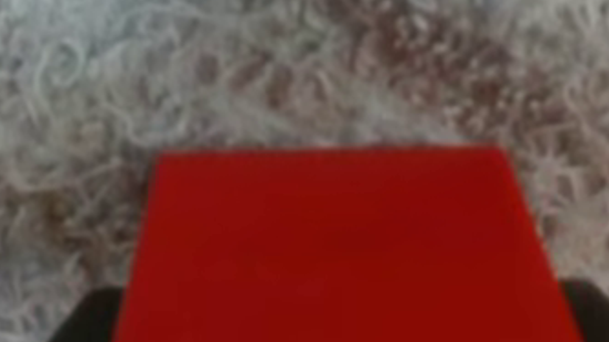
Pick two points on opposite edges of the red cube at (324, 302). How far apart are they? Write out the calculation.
Actual span ≈ 3.5 cm
Edges: (123, 302), (566, 302)
Span in the image = 566 − 123 = 443 px
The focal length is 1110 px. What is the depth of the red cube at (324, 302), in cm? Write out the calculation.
Distance from the camera = focal length × actual span ÷ span in the image = 1110 × 3.5 ÷ 443 = 8.8 cm
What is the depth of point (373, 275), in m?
0.09
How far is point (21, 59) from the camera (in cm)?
11.8
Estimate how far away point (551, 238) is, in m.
0.12
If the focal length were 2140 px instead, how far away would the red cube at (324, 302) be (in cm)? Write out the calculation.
Distance from the camera = focal length × actual span ÷ span in the image = 2140 × 3.5 ÷ 443 = 16.9 cm
